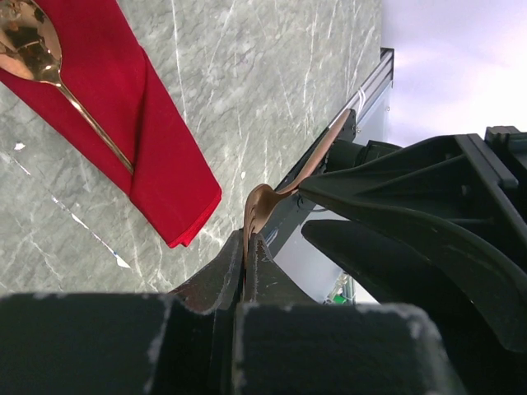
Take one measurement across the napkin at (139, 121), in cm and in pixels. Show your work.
Actual size ≈ 19.6 cm
Edges: (61, 44), (219, 199)
Size in the image = √((219 - 61)² + (199 - 44)²) = 221 px
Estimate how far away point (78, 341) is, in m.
0.031
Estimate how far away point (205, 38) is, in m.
0.302
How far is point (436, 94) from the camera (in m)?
0.690
